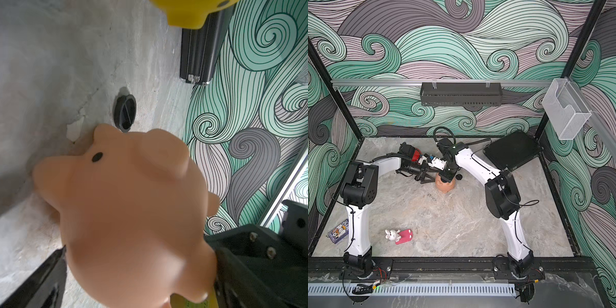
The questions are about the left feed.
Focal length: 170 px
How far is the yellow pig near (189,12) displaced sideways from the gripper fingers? right by 0.035 m
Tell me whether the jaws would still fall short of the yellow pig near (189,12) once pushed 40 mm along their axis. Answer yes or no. yes
